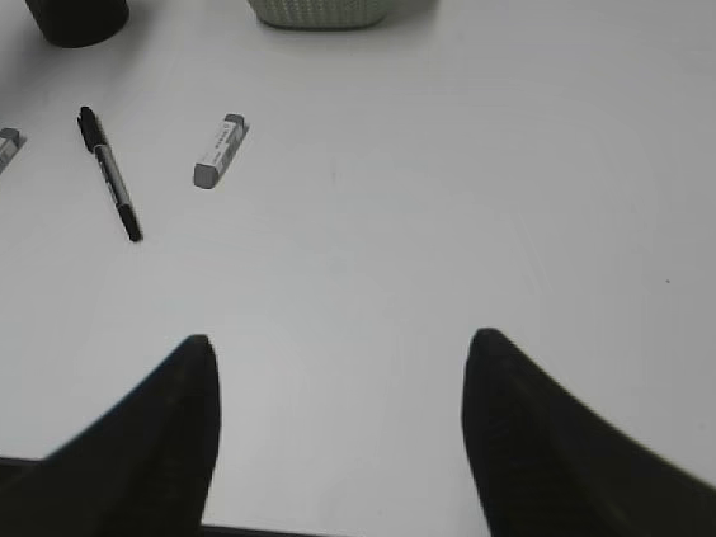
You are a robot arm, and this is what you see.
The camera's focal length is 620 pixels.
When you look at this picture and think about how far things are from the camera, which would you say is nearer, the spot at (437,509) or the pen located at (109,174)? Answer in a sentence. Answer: Between the spot at (437,509) and the pen located at (109,174), the one closer to the camera is the spot at (437,509).
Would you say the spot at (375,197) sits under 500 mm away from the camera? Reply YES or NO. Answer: YES
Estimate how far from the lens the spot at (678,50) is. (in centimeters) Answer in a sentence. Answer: The estimated depth of the spot at (678,50) from the camera is 48.2 cm.
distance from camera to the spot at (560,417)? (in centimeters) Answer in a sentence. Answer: The distance from the camera to the spot at (560,417) is 8.8 cm.
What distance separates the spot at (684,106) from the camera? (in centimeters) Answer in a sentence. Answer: Relative to the camera, the spot at (684,106) sits at a depth of 45.0 cm.
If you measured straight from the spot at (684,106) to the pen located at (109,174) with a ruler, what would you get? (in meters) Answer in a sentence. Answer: The direct distance between the spot at (684,106) and the pen located at (109,174) works out to 0.412 m.
